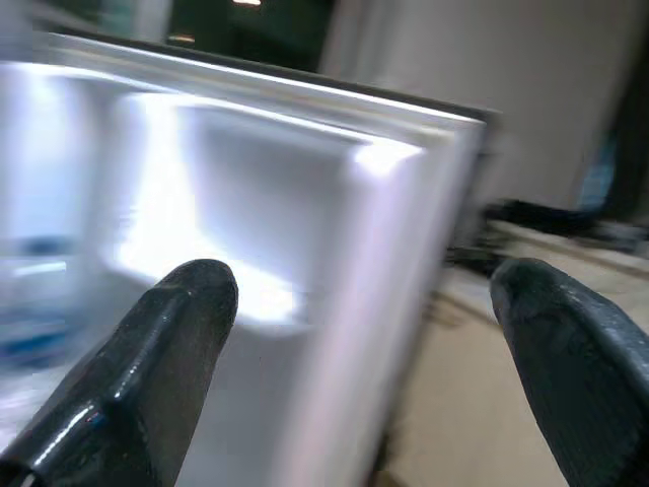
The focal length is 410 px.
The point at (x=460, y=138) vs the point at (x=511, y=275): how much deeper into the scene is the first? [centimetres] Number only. 20.8
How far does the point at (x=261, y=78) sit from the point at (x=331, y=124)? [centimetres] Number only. 7.0
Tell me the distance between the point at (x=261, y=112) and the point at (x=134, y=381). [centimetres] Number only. 31.6
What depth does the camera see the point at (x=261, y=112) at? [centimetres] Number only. 34.5
